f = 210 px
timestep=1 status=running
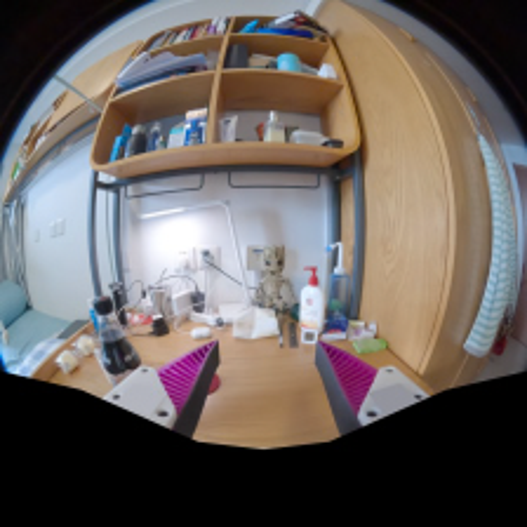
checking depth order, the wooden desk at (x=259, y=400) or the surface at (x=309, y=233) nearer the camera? The nearer one is the wooden desk at (x=259, y=400).
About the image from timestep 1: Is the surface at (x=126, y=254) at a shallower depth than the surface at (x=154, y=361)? Nope.
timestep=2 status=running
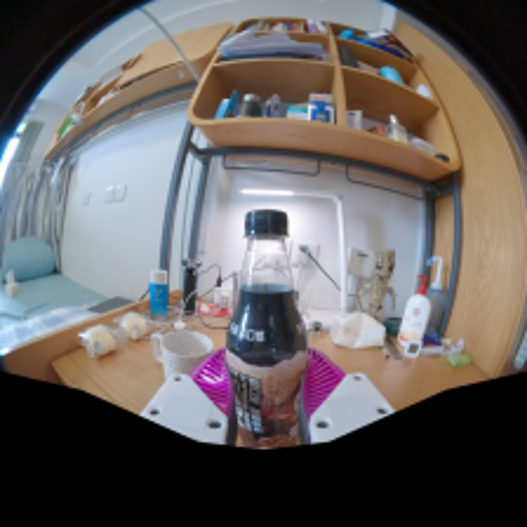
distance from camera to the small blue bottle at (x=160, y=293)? Maybe 0.455 m.
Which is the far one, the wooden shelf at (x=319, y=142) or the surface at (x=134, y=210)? The surface at (x=134, y=210) is deeper.
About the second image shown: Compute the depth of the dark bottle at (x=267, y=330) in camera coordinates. Its depth is about 0.099 m.
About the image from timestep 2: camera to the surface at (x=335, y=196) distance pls It's about 0.584 m away.
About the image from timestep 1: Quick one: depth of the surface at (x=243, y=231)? It's about 0.758 m away.
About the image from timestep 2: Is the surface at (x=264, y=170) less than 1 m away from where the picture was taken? Yep.
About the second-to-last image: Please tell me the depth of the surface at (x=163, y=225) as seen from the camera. Approximately 0.719 m.
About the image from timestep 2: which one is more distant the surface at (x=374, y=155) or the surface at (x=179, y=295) The farther one is the surface at (x=179, y=295).
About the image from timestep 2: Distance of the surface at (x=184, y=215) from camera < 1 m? Yep.
